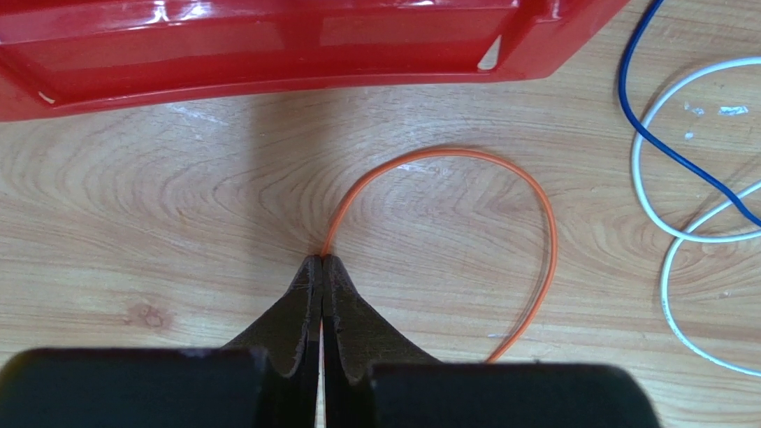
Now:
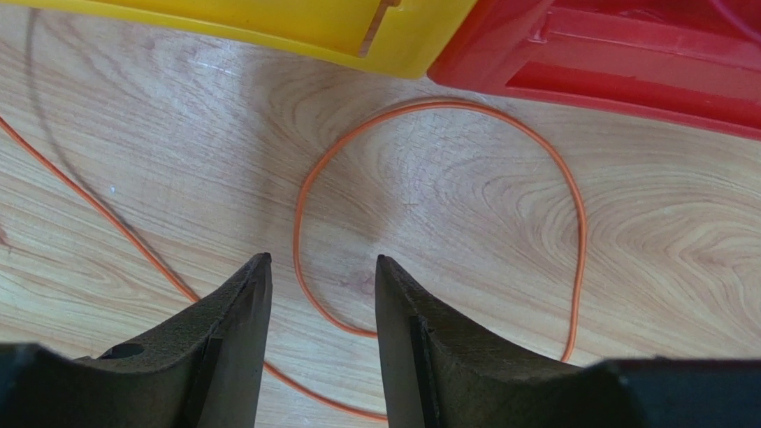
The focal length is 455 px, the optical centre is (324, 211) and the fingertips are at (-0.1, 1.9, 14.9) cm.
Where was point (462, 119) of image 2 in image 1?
[150, 131]
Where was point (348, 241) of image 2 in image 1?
[105, 280]
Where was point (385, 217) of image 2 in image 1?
[129, 249]
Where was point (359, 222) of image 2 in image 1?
[106, 259]
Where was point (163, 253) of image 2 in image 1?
out of view
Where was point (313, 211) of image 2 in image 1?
[56, 260]
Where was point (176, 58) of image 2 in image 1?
out of view
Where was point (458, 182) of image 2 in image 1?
[183, 195]
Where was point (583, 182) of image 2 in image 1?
[321, 161]
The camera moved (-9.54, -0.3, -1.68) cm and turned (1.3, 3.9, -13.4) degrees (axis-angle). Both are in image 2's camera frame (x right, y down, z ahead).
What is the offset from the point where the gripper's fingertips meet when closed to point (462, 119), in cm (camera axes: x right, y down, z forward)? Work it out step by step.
In image 1: (150, 131)
Lens distortion: small
With the camera's turn undone = (150, 131) rotated by (-1.3, -3.9, 13.4) degrees = (138, 97)
Parallax in x = 138 − 462 = -324 px
Pixels from centre = 138 − 324 = -186 px
Depth = (focal length × move right − pixels from centre × move ahead) ÷ parallax = (455 × (-9.54) − (-186) × (-1.68)) ÷ (-324) = (-4340.7 − 312.48) ÷ (-324) = -4653.18 ÷ (-324) = 14.4 cm
Right of the camera = (x − centre x) × depth ÷ focal length = (462 − 324) × 14.4 ÷ 455 = 4.4 cm
Down from the camera = (y − centre y) × depth ÷ focal length = (119 − 211) × 14.4 ÷ 455 = -2.9 cm
From the fingertips = (right, down, depth) − fingertips = (4.4, -2.9, 14.4) − (-0.1, 1.9, 14.9) = (4.5, -4.8, -0.5) cm
Between the fingers? no
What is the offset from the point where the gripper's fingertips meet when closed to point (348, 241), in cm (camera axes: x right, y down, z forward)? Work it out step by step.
In image 1: (105, 280)
Lens distortion: small
With the camera's turn undone = (105, 280) rotated by (-1.3, -3.9, 13.4) degrees = (53, 235)
Parallax in x = 53 − 348 = -295 px
Pixels from centre = 53 − 324 = -271 px
Depth = (focal length × move right − pixels from centre × move ahead) ÷ parallax = (455 × (-9.54) − (-271) × (-1.68)) ÷ (-295) = (-4340.7 − 455.28) ÷ (-295) = -4795.98 ÷ (-295) = 16.3 cm
Right of the camera = (x − centre x) × depth ÷ focal length = (348 − 324) × 16.3 ÷ 455 = 0.9 cm
Down from the camera = (y − centre y) × depth ÷ focal length = (241 − 211) × 16.3 ÷ 455 = 1.1 cm
From the fingertips = (right, down, depth) − fingertips = (0.9, 1.1, 16.3) − (-0.1, 1.9, 14.9) = (1.0, -0.8, 1.4) cm
Between the fingers? no
